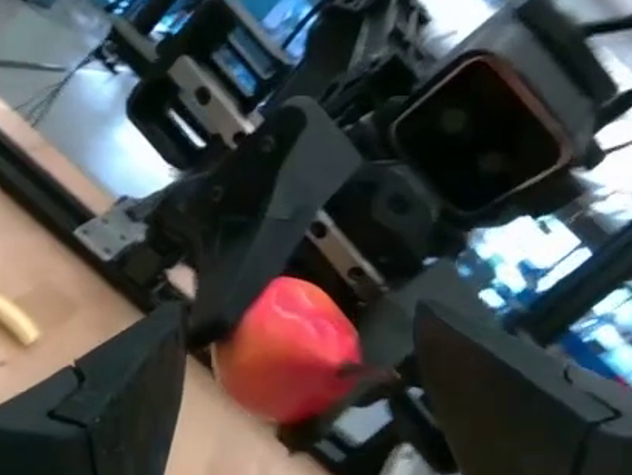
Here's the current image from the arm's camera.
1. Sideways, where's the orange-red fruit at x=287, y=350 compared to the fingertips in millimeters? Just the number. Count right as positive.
-3
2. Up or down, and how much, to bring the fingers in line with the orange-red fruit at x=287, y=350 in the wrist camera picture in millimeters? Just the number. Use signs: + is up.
-4
